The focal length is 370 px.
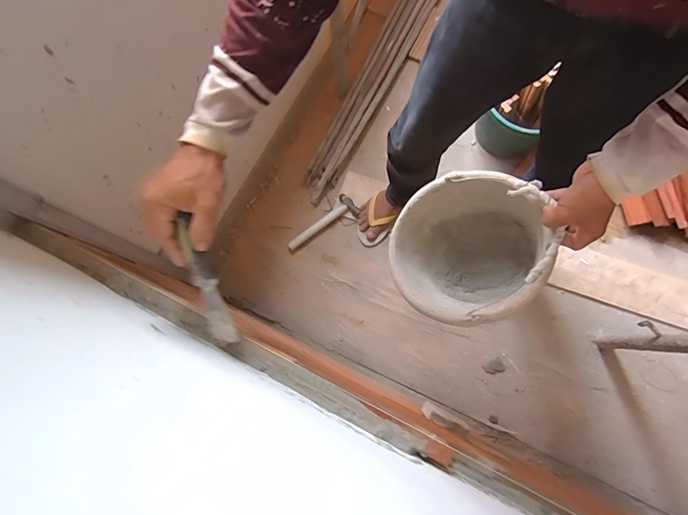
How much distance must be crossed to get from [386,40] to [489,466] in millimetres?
1346

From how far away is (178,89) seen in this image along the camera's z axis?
746mm

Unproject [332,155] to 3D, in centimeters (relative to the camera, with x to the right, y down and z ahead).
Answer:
(-3.7, -34.1, 122.7)

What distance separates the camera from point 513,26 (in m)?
0.50

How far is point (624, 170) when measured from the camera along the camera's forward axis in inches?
15.40

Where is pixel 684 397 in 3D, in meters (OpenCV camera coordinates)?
(1.007, 0.414, 1.052)

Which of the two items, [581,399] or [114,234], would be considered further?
[581,399]

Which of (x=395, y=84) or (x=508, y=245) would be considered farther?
(x=395, y=84)

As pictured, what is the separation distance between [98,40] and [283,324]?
2.561 ft

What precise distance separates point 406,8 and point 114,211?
4.094 ft

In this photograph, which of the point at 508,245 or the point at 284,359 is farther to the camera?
the point at 508,245

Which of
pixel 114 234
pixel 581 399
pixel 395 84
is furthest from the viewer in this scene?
pixel 395 84

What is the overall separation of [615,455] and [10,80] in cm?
151.2

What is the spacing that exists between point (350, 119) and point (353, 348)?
753 mm

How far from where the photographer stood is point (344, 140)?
1.23m

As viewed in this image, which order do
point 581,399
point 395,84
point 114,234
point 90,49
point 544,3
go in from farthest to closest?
point 395,84
point 581,399
point 114,234
point 90,49
point 544,3

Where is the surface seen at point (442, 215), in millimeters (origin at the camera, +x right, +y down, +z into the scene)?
(186, -80, 685)

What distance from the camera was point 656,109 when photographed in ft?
1.29

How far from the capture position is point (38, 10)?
476mm

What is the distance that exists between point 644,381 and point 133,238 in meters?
1.41

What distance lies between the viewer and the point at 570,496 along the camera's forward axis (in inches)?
37.29

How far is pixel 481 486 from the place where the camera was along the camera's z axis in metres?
0.52

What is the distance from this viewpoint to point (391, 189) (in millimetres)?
1144
